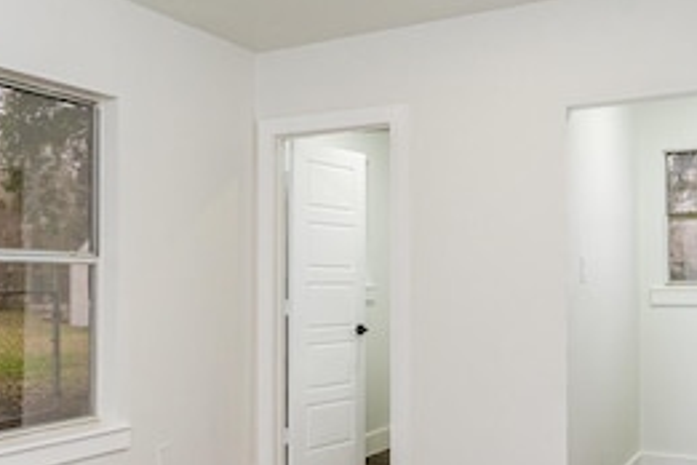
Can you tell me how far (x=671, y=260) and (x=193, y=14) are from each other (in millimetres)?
3309

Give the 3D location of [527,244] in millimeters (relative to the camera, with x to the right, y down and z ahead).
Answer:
(833, 65, 4044)

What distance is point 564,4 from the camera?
159 inches

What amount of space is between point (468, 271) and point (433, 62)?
106 centimetres

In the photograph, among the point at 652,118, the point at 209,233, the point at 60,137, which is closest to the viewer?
the point at 60,137

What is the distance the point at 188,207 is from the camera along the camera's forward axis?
4.35 m

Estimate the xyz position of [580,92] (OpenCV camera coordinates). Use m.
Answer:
(1.05, -0.63, 3.98)

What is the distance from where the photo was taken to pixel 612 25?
12.9ft

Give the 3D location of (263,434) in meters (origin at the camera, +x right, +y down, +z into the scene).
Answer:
(-0.49, 1.15, 4.72)

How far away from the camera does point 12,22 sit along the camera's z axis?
3.39 metres

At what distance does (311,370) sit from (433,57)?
75.7 inches

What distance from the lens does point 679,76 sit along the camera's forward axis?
12.4 feet

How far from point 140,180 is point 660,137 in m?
3.29

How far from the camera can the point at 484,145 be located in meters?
4.18

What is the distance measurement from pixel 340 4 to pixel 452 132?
0.82 m

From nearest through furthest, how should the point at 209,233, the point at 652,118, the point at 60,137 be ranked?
the point at 60,137
the point at 209,233
the point at 652,118

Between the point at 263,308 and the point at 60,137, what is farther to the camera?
the point at 263,308

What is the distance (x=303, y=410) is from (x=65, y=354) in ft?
5.36

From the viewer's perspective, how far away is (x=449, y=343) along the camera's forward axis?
13.8 feet

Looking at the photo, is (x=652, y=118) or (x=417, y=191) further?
(x=652, y=118)

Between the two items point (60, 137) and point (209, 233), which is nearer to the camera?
point (60, 137)

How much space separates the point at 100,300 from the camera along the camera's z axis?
12.7 feet

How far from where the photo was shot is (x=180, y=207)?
429 cm
